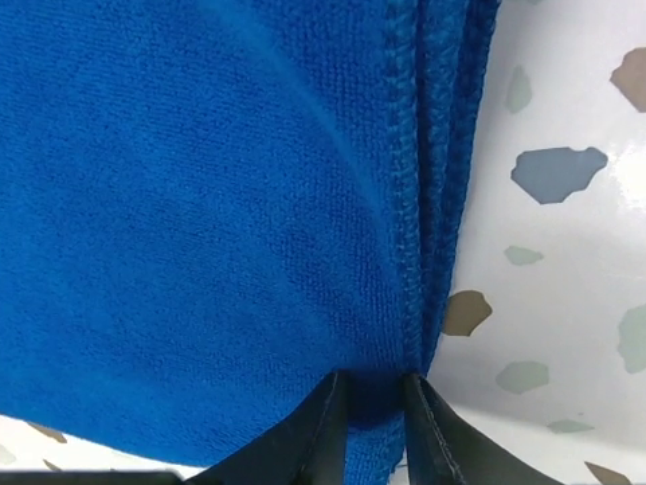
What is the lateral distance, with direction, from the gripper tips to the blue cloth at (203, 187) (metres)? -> 0.043 to the left
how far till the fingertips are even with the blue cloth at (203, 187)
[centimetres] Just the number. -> 2.8
